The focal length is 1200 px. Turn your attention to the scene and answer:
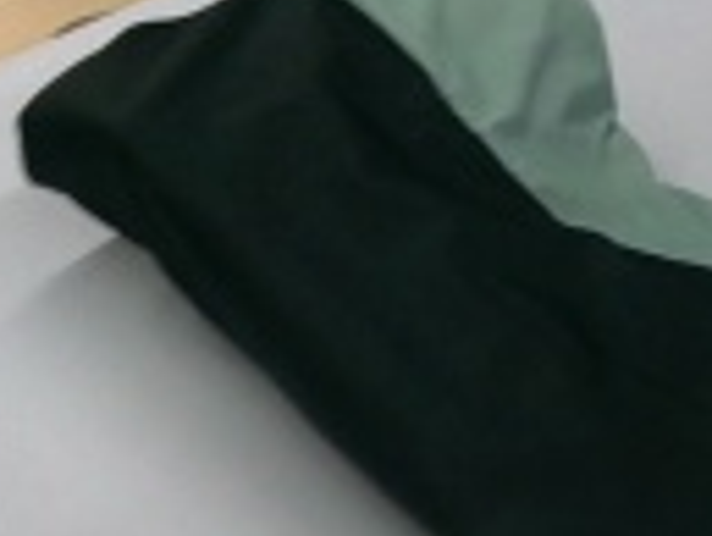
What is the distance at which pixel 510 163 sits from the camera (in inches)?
13.06

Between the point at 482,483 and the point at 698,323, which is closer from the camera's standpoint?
the point at 482,483

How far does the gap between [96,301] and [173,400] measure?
5.1 centimetres

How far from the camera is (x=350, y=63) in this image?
0.331 m

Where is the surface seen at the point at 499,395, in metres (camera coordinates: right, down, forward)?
(0.034, 0.030, 0.280)

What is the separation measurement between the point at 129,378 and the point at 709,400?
0.164m

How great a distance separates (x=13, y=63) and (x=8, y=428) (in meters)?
0.196

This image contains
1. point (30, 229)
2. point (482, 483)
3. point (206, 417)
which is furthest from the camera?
point (30, 229)

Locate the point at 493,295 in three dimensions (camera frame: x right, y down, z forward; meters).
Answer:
(0.035, 0.007, 0.296)

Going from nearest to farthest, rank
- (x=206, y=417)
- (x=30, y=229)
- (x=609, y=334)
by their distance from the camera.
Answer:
(x=609, y=334)
(x=206, y=417)
(x=30, y=229)

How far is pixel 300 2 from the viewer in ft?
1.150

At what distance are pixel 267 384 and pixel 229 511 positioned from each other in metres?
0.046

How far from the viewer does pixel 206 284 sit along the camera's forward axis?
0.311 meters

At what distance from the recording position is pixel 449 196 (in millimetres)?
313

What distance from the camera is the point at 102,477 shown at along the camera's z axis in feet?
1.057

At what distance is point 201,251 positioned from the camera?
1.011 feet

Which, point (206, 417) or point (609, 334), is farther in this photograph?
point (206, 417)

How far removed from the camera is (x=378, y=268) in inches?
11.70

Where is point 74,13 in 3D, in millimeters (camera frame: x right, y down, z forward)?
(-126, -115, 550)

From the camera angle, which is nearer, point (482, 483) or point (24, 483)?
point (482, 483)

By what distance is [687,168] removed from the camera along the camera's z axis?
0.422 meters

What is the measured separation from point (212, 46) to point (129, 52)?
2.4 centimetres

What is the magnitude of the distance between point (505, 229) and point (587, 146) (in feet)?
0.193
